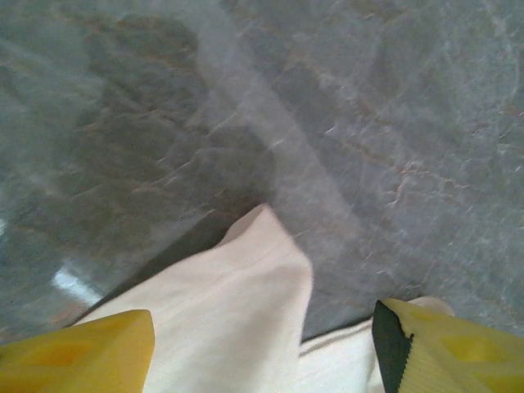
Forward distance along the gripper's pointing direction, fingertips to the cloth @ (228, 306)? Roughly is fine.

3cm.

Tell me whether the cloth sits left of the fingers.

Yes.

